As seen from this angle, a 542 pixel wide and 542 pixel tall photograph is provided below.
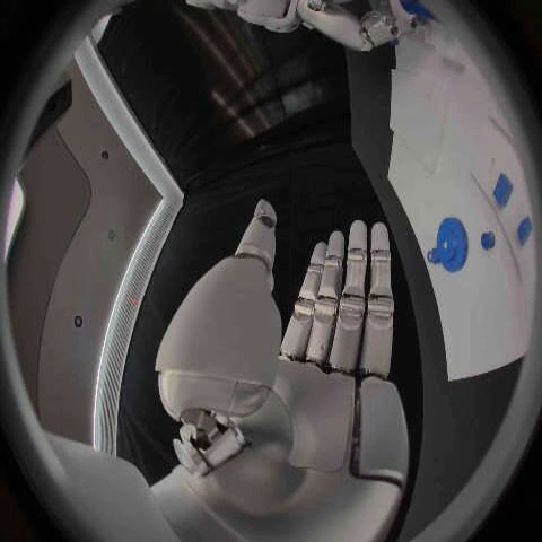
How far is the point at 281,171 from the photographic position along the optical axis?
3.469 feet

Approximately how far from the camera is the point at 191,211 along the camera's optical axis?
1280 mm

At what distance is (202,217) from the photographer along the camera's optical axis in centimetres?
115.7

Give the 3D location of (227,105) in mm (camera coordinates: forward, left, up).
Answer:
(892, 357, 1022)

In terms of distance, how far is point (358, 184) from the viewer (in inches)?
30.77

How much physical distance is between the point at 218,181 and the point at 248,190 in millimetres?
472

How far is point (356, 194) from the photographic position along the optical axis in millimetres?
758

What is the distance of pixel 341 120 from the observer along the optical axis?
90.0 centimetres

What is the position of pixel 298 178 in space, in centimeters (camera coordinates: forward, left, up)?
(96.0, -16.7, 49.9)

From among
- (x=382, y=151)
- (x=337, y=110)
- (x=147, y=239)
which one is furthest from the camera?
(x=147, y=239)

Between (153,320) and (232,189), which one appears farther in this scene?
(232,189)

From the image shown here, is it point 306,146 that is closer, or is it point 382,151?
point 382,151

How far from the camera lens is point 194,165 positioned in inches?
49.92

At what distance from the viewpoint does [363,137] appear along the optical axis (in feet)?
1.32

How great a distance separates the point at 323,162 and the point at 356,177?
27.0cm

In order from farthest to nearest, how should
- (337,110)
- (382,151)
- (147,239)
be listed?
1. (147,239)
2. (337,110)
3. (382,151)

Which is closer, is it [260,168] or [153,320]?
[153,320]

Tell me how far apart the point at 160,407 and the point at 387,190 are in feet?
4.18

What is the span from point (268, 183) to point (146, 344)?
1292 mm

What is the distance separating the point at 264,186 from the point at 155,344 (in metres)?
1.16

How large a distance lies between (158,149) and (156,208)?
502 millimetres

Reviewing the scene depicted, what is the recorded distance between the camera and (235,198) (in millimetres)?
1101

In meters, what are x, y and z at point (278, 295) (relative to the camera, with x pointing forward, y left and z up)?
(0.676, -0.019, -0.085)
